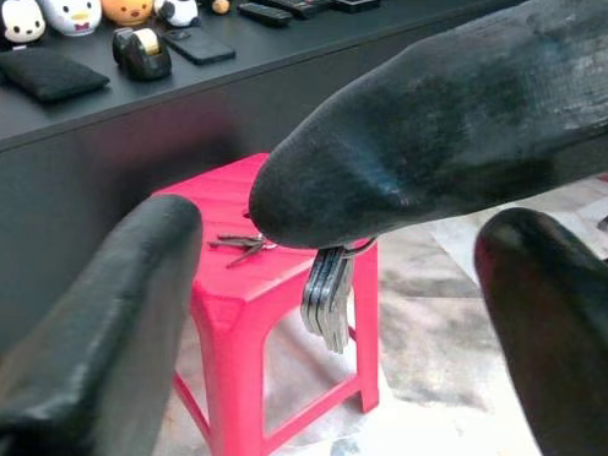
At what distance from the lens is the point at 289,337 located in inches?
41.49

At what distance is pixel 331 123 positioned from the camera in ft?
0.29

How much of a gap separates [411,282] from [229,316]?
692 millimetres

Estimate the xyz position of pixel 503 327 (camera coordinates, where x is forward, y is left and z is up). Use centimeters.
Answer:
(9.5, -3.8, -1.9)

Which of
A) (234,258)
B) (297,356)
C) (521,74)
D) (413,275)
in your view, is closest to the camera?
(521,74)

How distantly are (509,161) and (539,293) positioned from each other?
0.072 feet

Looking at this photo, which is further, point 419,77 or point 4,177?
point 4,177

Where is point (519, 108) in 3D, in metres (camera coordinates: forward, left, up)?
(0.077, -0.034, 0.019)

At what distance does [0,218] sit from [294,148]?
0.69 meters

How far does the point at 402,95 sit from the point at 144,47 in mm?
725

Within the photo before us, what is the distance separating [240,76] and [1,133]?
348 mm

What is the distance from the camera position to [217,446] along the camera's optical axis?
2.471ft

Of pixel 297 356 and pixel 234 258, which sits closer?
pixel 234 258

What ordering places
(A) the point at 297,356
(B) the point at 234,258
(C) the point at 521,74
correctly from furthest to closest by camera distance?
1. (A) the point at 297,356
2. (B) the point at 234,258
3. (C) the point at 521,74

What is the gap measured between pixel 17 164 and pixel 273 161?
25.66 inches

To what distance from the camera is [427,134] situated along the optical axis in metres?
0.08

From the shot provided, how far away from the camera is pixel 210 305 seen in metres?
0.58

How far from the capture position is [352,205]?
0.09 meters

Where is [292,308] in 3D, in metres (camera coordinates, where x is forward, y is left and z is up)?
(0.628, 0.013, -0.100)

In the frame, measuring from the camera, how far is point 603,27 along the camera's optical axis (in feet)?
0.25

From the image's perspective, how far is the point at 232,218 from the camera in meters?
0.68

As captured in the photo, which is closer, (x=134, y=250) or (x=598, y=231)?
(x=134, y=250)

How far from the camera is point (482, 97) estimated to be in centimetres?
7.7
